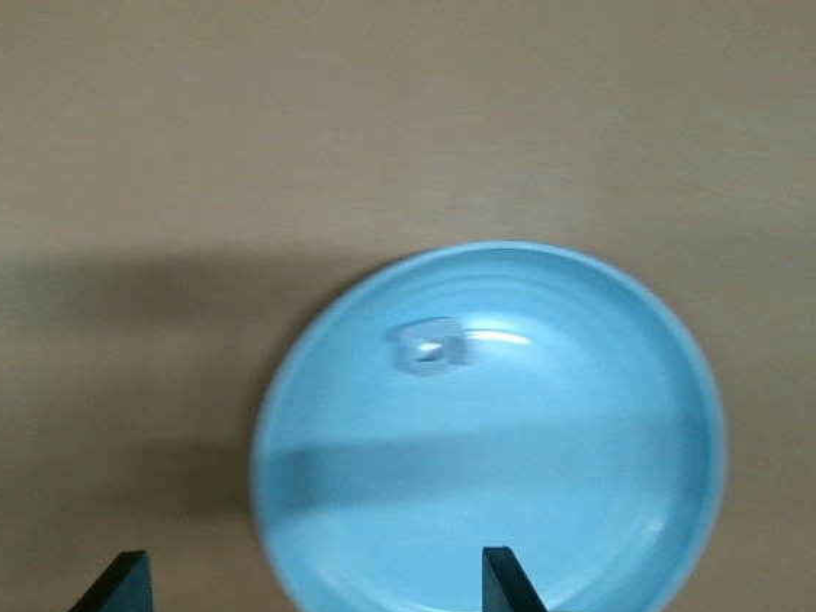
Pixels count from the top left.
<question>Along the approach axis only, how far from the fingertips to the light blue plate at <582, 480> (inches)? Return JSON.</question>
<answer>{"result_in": 3.6}</answer>
